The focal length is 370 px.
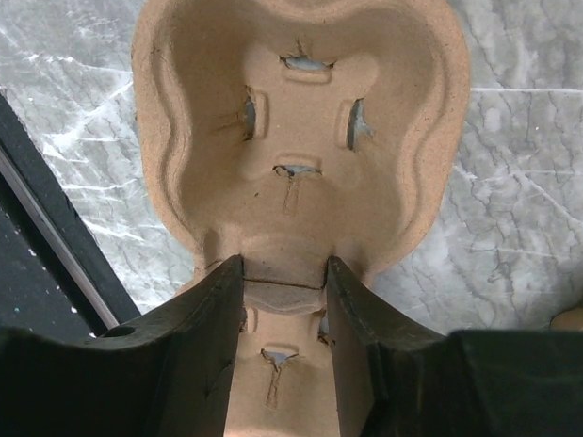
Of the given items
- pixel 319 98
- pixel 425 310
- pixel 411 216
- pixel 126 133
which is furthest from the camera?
pixel 425 310

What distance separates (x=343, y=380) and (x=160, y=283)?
148mm

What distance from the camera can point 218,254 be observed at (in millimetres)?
140

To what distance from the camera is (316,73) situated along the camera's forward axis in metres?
0.14

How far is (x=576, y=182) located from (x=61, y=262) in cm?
26.9

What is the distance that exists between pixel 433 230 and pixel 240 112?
106mm

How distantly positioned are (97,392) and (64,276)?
20.1 cm

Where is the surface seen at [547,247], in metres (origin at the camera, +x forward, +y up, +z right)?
(0.177, -0.014, 0.125)

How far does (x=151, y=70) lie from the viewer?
101 mm

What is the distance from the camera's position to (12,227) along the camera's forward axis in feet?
0.66

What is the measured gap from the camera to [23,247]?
20.7 centimetres

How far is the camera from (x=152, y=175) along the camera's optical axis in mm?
118

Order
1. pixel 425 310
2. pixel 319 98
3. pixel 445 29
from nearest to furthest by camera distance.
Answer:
pixel 445 29 < pixel 319 98 < pixel 425 310

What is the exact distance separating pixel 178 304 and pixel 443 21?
9.6 centimetres

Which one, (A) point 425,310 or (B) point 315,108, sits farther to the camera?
(A) point 425,310

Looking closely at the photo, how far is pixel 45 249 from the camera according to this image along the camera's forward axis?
209mm

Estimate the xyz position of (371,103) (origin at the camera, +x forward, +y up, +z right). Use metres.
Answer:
(0.134, 0.042, 0.029)

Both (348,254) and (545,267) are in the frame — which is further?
(545,267)

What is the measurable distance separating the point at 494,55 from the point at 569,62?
0.03m

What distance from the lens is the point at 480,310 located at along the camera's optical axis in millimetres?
196

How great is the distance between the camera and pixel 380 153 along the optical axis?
0.13 m

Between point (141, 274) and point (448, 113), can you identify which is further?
point (141, 274)

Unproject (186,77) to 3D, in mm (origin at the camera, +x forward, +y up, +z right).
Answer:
(111, 42, -32)
